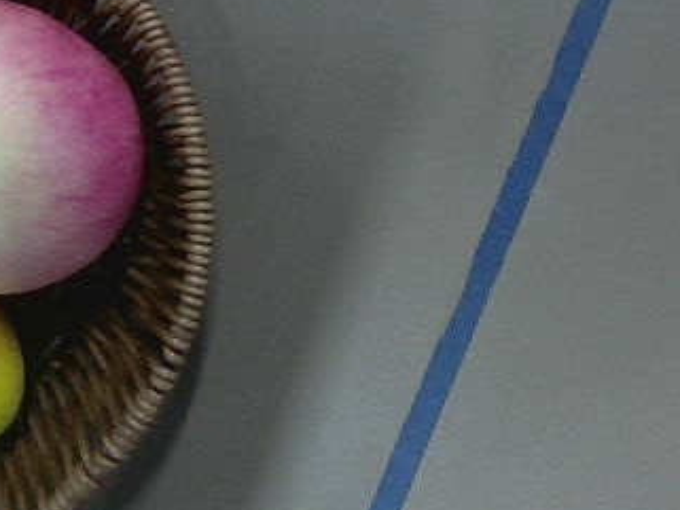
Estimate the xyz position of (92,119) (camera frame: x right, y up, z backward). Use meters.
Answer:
(-0.064, 0.036, -0.266)

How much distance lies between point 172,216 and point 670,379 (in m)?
0.170

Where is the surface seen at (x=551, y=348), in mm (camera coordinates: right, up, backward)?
(71, -31, -325)

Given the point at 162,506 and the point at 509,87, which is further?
the point at 162,506

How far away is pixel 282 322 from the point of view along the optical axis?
1.099 ft

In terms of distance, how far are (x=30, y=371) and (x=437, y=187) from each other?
143mm

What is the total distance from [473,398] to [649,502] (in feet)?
0.227

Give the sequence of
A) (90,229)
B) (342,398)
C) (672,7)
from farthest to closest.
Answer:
(342,398) > (672,7) > (90,229)

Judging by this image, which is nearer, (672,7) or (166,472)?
(672,7)

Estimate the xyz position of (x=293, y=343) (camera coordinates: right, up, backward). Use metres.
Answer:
(-0.015, -0.030, -0.335)

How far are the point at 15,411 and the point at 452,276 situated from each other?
14.0 cm

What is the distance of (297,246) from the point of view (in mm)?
332

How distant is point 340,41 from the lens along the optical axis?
0.323 m

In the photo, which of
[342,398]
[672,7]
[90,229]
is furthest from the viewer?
[342,398]

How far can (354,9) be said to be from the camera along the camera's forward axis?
0.321m

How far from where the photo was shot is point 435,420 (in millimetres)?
332

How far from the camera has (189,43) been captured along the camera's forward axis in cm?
32.9

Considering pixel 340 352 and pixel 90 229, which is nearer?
pixel 90 229

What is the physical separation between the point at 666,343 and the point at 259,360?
5.38 inches

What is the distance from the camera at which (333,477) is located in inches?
13.34

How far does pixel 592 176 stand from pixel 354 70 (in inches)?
3.39

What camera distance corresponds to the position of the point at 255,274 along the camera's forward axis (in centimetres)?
33.4

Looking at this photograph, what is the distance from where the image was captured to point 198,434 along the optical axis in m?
0.342
